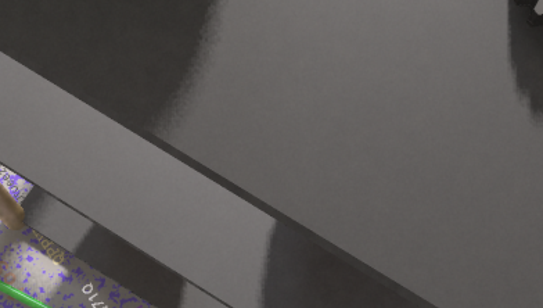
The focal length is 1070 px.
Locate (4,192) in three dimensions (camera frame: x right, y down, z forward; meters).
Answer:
(-0.163, 0.023, 0.657)

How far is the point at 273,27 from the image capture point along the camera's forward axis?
277 millimetres

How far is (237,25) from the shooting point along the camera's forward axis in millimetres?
277

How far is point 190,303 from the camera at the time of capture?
2.301ft

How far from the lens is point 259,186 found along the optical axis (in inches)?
10.44

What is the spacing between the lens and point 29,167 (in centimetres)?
49.5

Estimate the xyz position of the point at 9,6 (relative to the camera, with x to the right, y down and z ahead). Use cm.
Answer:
(-6.8, -3.8, 27.8)

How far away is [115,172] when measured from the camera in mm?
495

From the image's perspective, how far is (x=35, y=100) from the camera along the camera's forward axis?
1.655ft

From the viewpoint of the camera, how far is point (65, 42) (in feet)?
0.902

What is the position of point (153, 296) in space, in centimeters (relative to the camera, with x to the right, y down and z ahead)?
(-7.7, 9.2, 70.2)

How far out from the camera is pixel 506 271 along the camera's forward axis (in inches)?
10.26
